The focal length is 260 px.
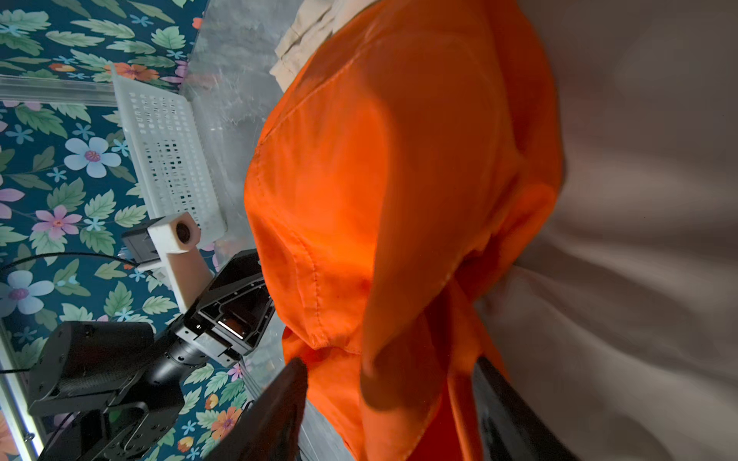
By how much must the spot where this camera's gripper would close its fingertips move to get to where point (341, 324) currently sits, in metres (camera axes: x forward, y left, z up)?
(0.046, 0.023, -0.001)

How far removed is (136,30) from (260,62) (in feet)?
1.162

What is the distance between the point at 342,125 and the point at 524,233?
3.44 inches

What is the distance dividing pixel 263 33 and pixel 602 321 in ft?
1.138

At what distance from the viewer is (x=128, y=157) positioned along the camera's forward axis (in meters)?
0.649

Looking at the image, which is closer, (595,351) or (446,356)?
(446,356)

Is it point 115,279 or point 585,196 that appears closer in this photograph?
point 585,196

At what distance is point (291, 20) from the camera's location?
0.225 m

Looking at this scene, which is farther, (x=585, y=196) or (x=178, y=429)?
(x=178, y=429)

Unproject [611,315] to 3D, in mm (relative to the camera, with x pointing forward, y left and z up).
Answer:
(110, -97, -37)

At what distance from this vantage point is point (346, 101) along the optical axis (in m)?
0.089

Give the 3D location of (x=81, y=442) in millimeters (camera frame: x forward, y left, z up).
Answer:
(250, 294, -199)

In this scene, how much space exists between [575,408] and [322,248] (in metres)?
0.147

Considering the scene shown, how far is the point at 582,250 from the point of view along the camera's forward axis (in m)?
0.112

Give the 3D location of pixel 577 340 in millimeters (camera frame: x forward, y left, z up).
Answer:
(122, -91, -52)

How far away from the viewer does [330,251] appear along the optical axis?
127mm

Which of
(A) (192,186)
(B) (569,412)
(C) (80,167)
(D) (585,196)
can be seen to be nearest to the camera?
(D) (585,196)

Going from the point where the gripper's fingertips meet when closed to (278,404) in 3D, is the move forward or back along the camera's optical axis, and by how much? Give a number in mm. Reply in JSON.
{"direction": "back", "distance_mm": 25}

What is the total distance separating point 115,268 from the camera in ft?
2.089

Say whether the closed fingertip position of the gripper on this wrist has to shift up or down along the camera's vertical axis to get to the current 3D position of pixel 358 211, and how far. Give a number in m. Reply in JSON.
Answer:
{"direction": "up", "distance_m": 0.055}

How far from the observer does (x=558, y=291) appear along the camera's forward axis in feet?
0.403

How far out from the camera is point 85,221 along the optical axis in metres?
0.600

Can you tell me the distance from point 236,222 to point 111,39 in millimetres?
359

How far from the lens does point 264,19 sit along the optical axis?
0.843ft

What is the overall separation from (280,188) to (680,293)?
0.168 m

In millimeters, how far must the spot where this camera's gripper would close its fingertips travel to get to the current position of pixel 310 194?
73

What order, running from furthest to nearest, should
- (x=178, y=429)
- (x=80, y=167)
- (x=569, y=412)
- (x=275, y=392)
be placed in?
(x=178, y=429) → (x=80, y=167) → (x=569, y=412) → (x=275, y=392)
